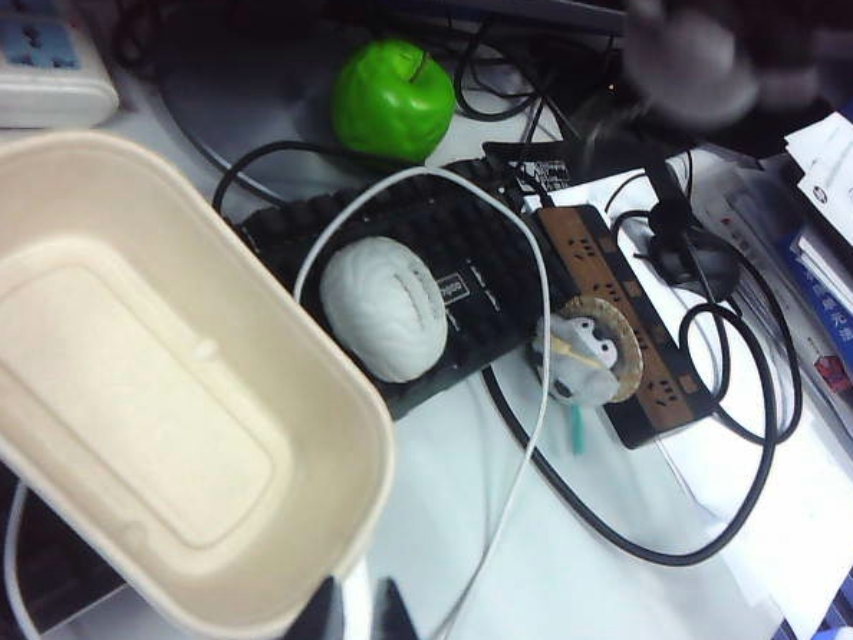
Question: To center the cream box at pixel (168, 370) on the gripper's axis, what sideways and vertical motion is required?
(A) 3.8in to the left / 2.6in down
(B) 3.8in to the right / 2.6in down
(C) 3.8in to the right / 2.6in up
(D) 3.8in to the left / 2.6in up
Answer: (A)

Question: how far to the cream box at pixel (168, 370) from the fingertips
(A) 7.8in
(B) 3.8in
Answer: (A)

